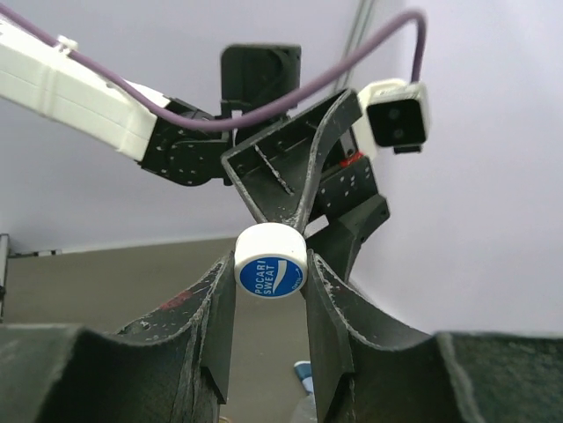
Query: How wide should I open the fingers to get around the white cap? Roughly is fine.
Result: 3 cm
